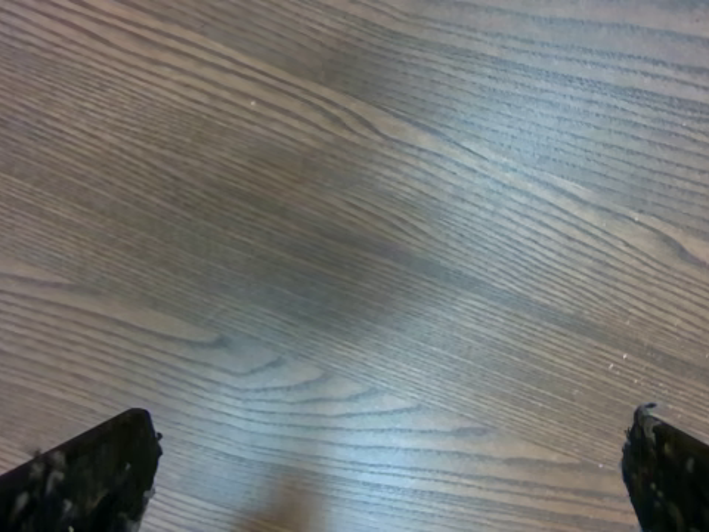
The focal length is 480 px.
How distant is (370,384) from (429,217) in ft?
0.370

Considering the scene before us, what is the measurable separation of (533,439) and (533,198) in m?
0.159

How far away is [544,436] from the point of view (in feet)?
1.009

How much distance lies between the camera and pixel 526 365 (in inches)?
11.68

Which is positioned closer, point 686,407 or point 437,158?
point 437,158

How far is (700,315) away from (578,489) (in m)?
0.142

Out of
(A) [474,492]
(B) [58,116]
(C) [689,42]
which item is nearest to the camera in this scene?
(C) [689,42]

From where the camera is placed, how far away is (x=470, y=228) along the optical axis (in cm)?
27.9

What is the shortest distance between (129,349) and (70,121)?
13.8 cm

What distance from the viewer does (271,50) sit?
26.5 cm

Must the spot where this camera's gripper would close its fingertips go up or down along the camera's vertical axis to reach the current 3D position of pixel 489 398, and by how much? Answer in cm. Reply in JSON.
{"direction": "down", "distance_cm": 5.2}

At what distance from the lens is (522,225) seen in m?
0.276

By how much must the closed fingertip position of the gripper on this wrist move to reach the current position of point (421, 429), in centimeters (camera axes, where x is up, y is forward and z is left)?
(-7.3, 21.7, -3.7)

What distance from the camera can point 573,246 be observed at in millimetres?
277

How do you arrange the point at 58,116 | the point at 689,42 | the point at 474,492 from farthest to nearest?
the point at 474,492, the point at 58,116, the point at 689,42

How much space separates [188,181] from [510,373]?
228 millimetres

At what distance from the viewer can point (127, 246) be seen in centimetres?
29.7

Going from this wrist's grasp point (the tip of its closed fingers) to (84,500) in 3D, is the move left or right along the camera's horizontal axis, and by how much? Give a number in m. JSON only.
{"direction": "left", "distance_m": 0.050}

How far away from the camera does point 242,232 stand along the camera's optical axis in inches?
11.41

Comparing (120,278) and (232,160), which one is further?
(120,278)

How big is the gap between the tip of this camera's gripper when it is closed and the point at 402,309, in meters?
0.200

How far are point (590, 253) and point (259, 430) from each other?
0.782ft

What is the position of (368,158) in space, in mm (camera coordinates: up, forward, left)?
(61, 274, -9)

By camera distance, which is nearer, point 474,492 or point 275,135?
point 275,135

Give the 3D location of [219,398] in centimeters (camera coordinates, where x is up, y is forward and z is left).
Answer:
(-8.5, 31.7, 8.6)

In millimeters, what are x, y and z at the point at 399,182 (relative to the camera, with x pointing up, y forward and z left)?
(48, 276, -26)

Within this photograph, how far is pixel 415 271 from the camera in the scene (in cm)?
28.8
